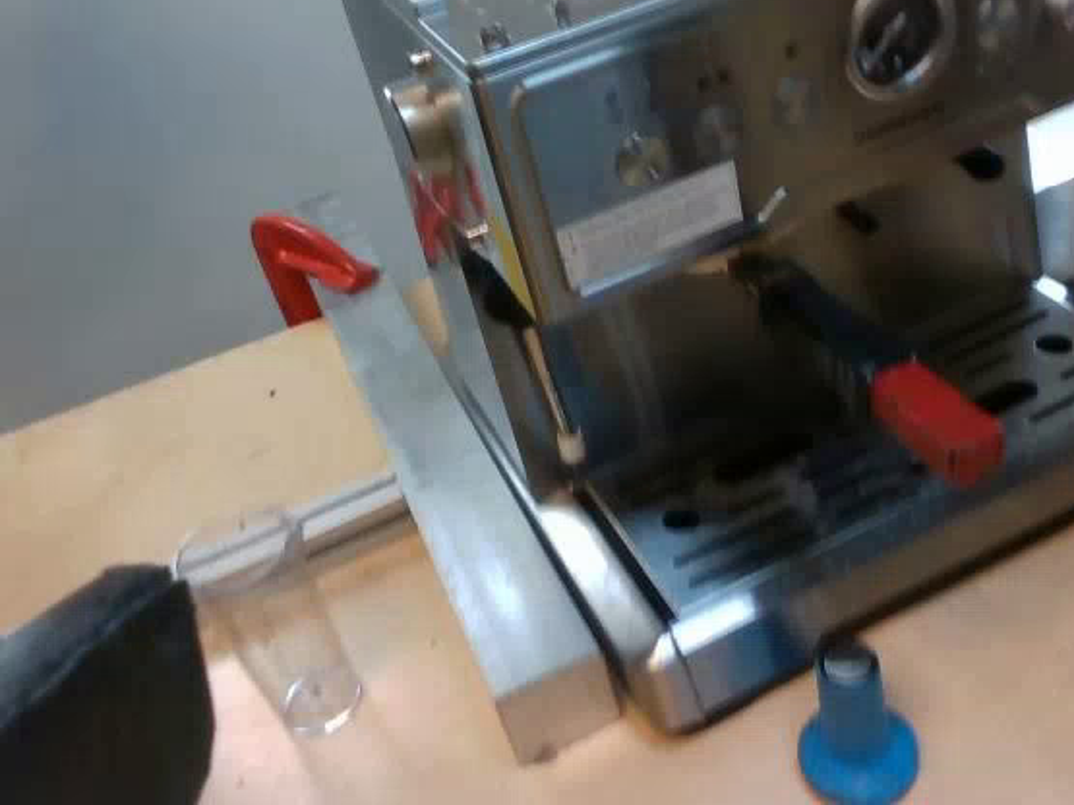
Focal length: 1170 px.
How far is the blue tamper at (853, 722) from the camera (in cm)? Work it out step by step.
Actual size ≈ 4.2 cm
Edges: (807, 722), (908, 722)
Size in the image = 908 − 807 = 101 px
Depth = focal length × actual size / size in the image = 1170 × 4.2 / 101 = 48.7 cm
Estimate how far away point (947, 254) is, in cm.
64.0
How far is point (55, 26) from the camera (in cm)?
101.9
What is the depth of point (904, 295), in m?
0.64
